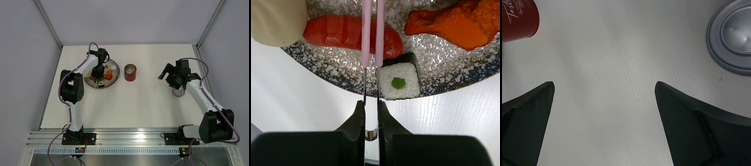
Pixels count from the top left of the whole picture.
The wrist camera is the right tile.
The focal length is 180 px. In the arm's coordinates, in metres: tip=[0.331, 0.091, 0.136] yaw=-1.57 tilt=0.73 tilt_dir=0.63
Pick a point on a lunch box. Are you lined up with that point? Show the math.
Lunch box: at (503, 17)
Spot straight below the gripper: (645, 51)
Gap right in the picture ≈ -0.198 m
Gap up in the picture ≈ 0.049 m
Picture right, in the arm's axes = (cos(yaw), sin(yaw)) = (cos(-1.57), sin(-1.57)) = (0.001, -1.000)
Picture up, in the arm's axes = (-sin(yaw), cos(yaw)) = (1.000, 0.001)
Move = gap right × picture right + gap up × picture up = -0.198 × (0.001, -1.000) + 0.049 × (1.000, 0.001) = (0.049, 0.198) m
Goal = tip + move = (0.331, 0.091) + (0.049, 0.198) = (0.380, 0.289) m
Distance to move = √(0.049² + 0.198²) = 0.204 m
Lined up (within 0.02 m)? 0.204 ≥ 0.02, so no
